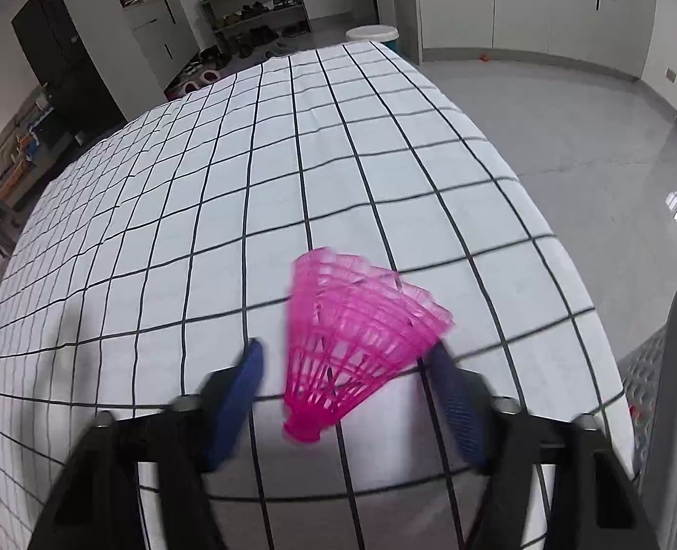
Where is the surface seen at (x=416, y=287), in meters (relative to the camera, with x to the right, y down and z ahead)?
(0.036, 0.006, 0.134)

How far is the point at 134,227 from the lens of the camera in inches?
8.12

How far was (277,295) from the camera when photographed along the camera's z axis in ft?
0.491

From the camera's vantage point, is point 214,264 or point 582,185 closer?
point 214,264

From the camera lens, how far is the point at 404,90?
0.779ft

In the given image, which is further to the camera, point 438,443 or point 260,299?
point 260,299

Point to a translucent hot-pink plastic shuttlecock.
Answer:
[353,338]

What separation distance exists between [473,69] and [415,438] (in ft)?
5.337

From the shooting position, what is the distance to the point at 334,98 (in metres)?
0.245

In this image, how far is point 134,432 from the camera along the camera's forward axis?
64 millimetres

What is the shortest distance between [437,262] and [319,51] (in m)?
0.370

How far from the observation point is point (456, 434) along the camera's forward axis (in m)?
0.082

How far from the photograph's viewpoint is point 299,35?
6.241ft

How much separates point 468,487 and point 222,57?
107.13 inches

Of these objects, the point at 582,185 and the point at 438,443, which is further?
the point at 582,185

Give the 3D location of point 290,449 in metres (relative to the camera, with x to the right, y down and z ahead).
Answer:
(-0.020, 0.073, 0.110)

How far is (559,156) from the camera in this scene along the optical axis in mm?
749

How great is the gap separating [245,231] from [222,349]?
0.073m
